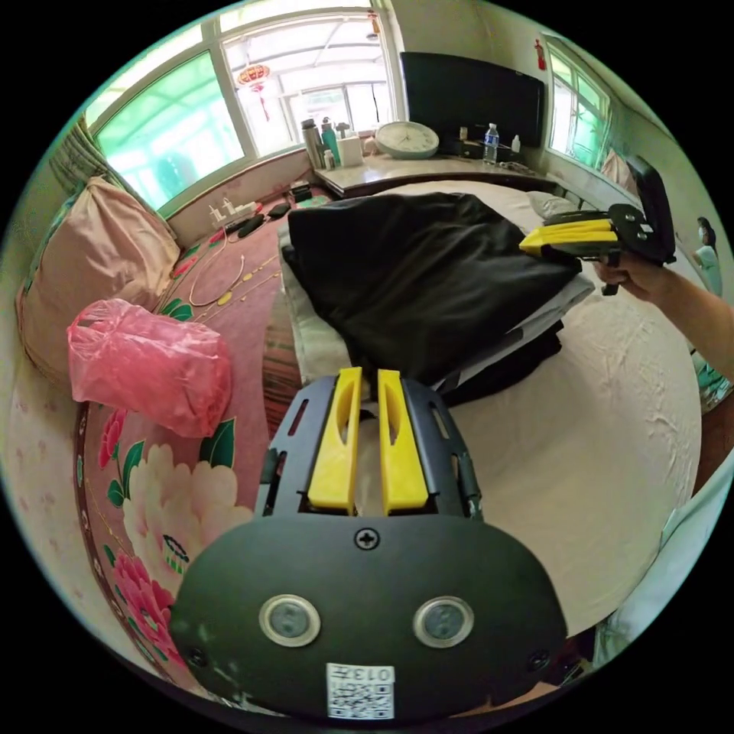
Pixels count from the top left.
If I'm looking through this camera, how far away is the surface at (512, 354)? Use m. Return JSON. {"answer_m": 0.225}
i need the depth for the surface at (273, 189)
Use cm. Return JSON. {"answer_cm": 86.2}
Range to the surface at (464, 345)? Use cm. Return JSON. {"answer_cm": 16.7}
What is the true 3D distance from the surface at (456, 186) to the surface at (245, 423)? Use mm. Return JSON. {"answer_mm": 967}
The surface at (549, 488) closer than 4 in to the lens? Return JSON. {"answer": false}
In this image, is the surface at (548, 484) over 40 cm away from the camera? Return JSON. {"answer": false}
